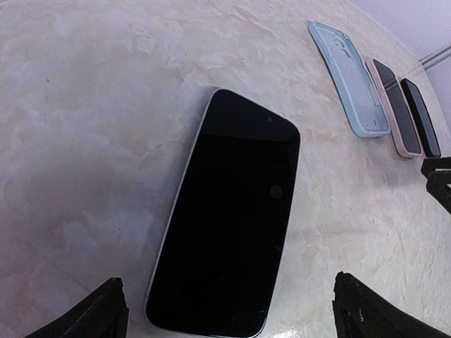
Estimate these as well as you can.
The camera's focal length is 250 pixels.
[request] In the camera on the hand, the phone case seen at 363,109 is how much up or down from the gripper center line? Tell me briefly.
[reply] A correction of 39 mm up.
[request] From the jaws, how far left or right is the phone case seen at 363,109? Reply in plain English.
[reply] Roughly 156 mm to the right for the phone case seen at 363,109.
[request] How much does the wrist need to advance for the fingertips to be even with the phone case seen at 363,109? Tell me briefly.
[reply] Still 189 mm.
